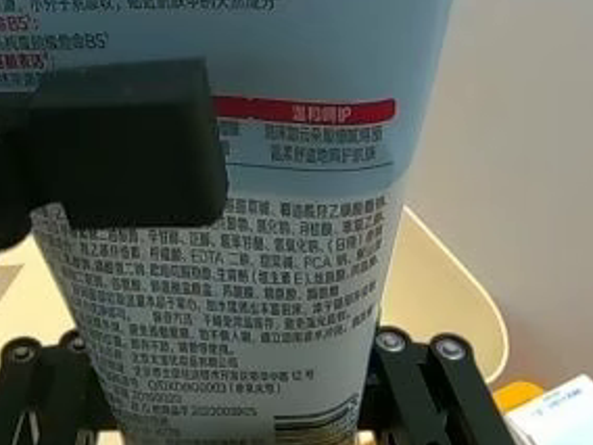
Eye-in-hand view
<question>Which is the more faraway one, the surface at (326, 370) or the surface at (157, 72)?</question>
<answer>surface at (326, 370)</answer>
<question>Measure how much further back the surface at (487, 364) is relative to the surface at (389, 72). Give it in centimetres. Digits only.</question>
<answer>34.8</answer>
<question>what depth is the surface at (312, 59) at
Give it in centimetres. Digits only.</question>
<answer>9.3</answer>
